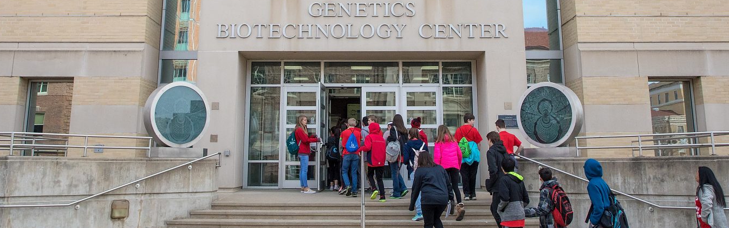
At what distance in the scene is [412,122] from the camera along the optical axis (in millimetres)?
9208

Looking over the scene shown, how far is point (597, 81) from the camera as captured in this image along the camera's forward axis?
1158 cm

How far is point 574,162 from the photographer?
862 centimetres

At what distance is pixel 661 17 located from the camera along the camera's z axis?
11853 millimetres

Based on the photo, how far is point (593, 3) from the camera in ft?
39.1

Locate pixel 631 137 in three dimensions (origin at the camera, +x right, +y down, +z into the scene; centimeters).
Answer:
(616, 55, 1132)

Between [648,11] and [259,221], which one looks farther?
[648,11]

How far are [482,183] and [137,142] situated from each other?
8.26m

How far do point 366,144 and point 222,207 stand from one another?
296 centimetres

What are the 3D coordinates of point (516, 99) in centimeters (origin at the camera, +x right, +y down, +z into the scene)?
(366, -35, 1179)

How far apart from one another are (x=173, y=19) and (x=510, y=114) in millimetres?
8884

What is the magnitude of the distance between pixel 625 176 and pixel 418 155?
3860 millimetres

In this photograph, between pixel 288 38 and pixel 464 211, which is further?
pixel 288 38

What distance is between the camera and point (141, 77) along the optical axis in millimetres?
11686

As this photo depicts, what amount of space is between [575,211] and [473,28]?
5.23 m

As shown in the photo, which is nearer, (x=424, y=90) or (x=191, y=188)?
(x=191, y=188)

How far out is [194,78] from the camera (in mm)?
12129

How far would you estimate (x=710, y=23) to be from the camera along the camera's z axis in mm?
11794

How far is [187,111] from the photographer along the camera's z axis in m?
9.42

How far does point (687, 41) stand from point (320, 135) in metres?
9.06

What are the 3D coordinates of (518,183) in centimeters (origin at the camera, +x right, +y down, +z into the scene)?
(199, 90, 636)
